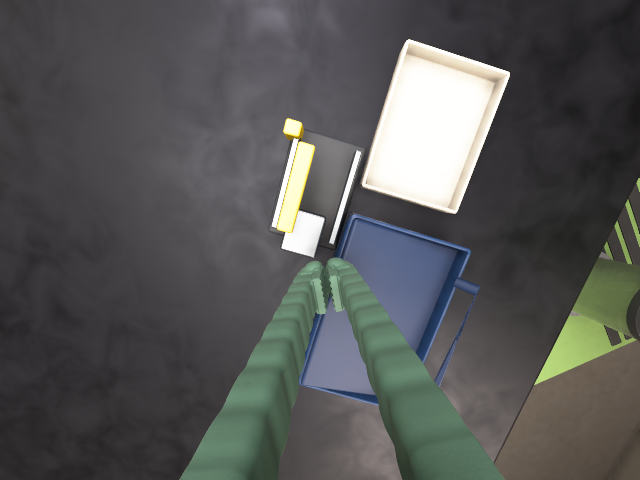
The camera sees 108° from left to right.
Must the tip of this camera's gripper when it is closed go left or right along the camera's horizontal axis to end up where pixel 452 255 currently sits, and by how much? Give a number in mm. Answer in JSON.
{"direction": "right", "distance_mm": 147}

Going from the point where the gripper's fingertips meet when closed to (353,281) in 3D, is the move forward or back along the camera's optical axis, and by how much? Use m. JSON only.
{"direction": "back", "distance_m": 0.051}

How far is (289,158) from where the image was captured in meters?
0.258

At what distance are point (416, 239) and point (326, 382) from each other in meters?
0.203

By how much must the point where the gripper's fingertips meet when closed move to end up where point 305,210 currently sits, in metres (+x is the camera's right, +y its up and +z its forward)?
(-0.024, 0.074, 0.036)

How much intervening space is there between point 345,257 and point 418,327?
133 millimetres

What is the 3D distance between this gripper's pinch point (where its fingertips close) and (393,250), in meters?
0.086

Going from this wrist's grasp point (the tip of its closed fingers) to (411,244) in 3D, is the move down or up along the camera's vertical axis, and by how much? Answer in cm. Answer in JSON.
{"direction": "up", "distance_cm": 3.5}

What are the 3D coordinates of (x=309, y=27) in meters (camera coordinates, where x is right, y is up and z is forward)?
(-0.012, 0.242, 0.266)

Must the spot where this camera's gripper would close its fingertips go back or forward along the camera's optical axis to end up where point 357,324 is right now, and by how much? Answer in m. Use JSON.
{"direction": "back", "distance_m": 0.107}

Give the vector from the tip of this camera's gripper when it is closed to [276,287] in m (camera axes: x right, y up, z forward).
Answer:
(-0.067, -0.025, 0.089)

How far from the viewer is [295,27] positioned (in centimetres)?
26.6

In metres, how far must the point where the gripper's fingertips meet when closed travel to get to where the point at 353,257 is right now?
0.044

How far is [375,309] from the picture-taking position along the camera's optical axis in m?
0.129

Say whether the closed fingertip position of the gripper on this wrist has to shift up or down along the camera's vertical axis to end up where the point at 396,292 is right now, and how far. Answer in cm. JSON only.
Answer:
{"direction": "down", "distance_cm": 2.1}

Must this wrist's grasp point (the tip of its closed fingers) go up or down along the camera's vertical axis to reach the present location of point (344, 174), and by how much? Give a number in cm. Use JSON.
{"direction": "up", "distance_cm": 11.8}

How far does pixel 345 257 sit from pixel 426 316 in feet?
0.428

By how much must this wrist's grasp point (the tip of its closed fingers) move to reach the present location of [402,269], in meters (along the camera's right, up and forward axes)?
(0.087, 0.007, 0.037)

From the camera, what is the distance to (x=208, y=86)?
0.910 feet

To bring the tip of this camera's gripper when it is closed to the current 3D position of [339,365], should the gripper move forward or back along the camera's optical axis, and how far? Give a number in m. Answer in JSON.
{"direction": "forward", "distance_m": 0.053}
